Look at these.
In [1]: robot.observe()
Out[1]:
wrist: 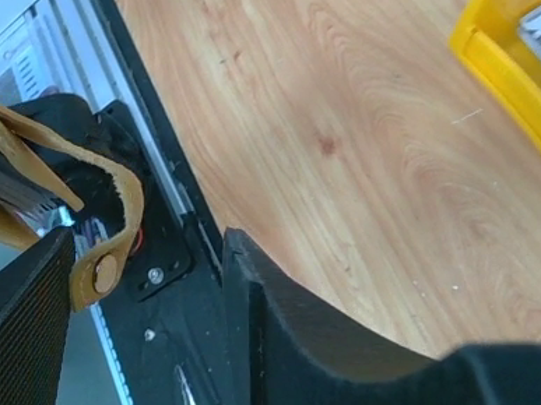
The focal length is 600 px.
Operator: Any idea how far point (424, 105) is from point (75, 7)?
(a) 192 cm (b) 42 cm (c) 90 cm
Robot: (b) 42 cm
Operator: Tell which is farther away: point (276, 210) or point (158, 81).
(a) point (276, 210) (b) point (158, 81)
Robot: (b) point (158, 81)
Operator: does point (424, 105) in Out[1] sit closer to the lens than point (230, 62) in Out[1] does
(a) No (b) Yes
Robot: (b) Yes
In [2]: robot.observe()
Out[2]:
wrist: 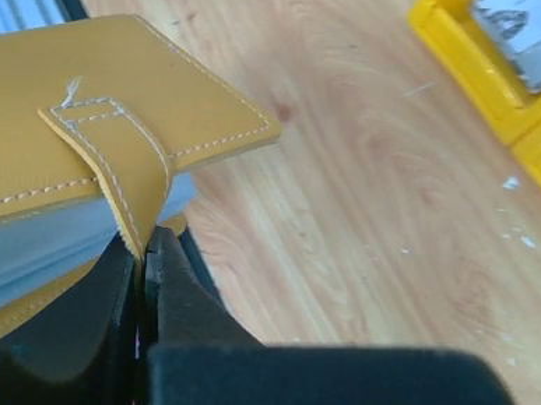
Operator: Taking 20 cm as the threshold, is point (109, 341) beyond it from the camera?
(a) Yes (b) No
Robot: (b) No
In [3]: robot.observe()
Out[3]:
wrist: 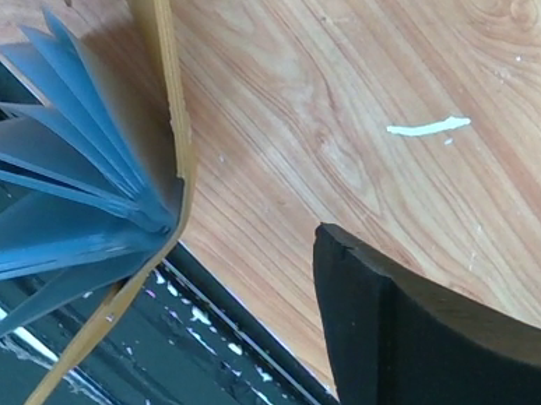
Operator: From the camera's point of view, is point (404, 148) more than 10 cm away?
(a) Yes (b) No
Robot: (a) Yes
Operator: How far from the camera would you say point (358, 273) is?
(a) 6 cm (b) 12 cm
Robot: (b) 12 cm
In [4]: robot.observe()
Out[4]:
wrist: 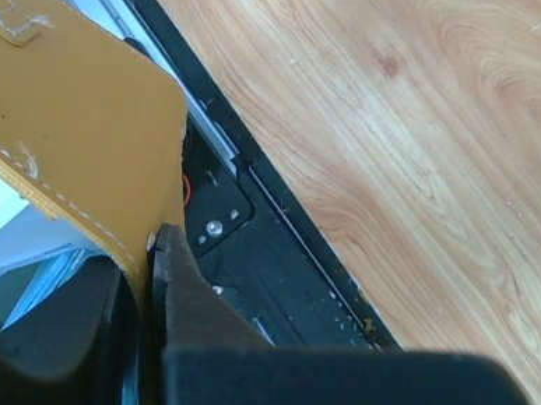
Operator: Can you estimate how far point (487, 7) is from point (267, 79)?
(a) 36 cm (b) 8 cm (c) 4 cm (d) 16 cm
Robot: (d) 16 cm
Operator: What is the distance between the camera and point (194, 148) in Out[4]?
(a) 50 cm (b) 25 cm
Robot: (a) 50 cm
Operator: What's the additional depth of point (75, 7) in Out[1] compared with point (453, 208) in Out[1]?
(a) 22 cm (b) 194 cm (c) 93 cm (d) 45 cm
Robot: (a) 22 cm
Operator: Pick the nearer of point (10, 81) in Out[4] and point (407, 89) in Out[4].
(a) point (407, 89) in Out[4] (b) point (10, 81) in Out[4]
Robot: (b) point (10, 81) in Out[4]
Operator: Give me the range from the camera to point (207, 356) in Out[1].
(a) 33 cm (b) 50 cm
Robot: (b) 50 cm
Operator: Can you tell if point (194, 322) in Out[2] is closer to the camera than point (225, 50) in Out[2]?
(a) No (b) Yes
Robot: (b) Yes
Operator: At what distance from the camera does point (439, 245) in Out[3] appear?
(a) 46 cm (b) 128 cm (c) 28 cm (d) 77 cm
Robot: (c) 28 cm
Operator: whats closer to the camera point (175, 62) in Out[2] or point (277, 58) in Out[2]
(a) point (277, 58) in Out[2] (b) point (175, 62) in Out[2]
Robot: (b) point (175, 62) in Out[2]
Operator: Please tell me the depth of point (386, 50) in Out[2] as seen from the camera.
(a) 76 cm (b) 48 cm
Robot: (b) 48 cm
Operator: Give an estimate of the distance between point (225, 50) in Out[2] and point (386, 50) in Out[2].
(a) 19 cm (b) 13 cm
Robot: (b) 13 cm
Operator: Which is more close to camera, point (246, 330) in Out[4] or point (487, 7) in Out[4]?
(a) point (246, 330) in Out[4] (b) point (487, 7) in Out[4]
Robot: (a) point (246, 330) in Out[4]
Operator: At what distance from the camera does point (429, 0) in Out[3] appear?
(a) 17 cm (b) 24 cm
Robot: (b) 24 cm
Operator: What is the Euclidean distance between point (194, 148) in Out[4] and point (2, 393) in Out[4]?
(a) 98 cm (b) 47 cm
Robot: (b) 47 cm
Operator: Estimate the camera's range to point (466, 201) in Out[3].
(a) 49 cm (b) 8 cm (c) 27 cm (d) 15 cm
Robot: (c) 27 cm
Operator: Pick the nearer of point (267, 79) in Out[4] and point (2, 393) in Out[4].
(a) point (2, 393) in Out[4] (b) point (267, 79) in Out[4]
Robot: (a) point (2, 393) in Out[4]
